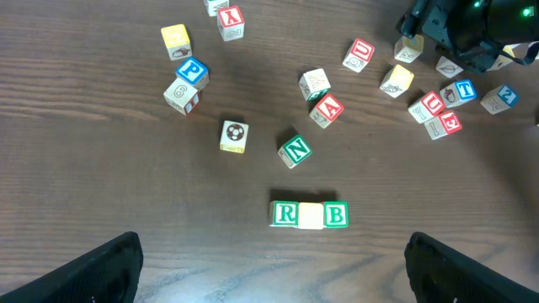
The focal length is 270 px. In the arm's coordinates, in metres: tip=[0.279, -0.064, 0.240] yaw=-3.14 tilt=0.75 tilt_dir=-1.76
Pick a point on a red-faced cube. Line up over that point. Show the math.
Red-faced cube: pixel (425, 108)
Spot straight below the gripper: (233, 234)
Error right in the picture ≈ 0.259 m
Error up in the picture ≈ 0.172 m
Picture right, in the arm's axes = (cos(yaw), sin(yaw)) = (cos(-3.14), sin(-3.14)) = (-1.000, -0.002)
Picture up, in the arm's axes = (-sin(yaw), cos(yaw)) = (0.002, -1.000)
Move = error right × picture right + error up × picture up = 0.259 × (-1.000, -0.002) + 0.172 × (0.002, -1.000) = (-0.259, -0.173) m
Target = tip + move = (0.279, -0.064) + (-0.259, -0.173) = (0.020, -0.237) m
Length of the move = √((-0.259)² + (-0.173)²) = 0.311 m
Lined up to begin with (within 0.02 m)? 0.311 ≥ 0.02, so no
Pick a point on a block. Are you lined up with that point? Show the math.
Block: pixel (174, 33)
Spot straight below the gripper: (233, 234)
Error right in the picture ≈ -0.089 m
Error up in the picture ≈ 0.245 m
Picture right, in the arm's axes = (cos(yaw), sin(yaw)) = (cos(-3.14), sin(-3.14)) = (-1.000, -0.002)
Picture up, in the arm's axes = (-sin(yaw), cos(yaw)) = (0.002, -1.000)
Move = error right × picture right + error up × picture up = -0.089 × (-1.000, -0.002) + 0.245 × (0.002, -1.000) = (0.089, -0.245) m
Target = tip + move = (0.279, -0.064) + (0.089, -0.245) = (0.368, -0.309) m
Length of the move = √(0.089² + (-0.245)²) = 0.261 m
Lined up (within 0.02 m)? 0.261 ≥ 0.02, so no
